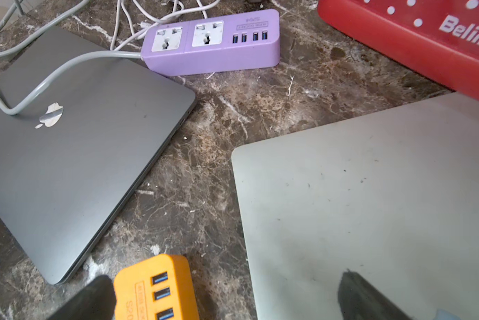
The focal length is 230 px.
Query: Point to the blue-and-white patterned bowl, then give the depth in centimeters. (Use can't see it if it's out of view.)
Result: can't see it
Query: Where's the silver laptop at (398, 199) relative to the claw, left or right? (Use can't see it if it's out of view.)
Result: right
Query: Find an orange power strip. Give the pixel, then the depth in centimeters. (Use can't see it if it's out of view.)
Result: (158, 307), 16.0 cm
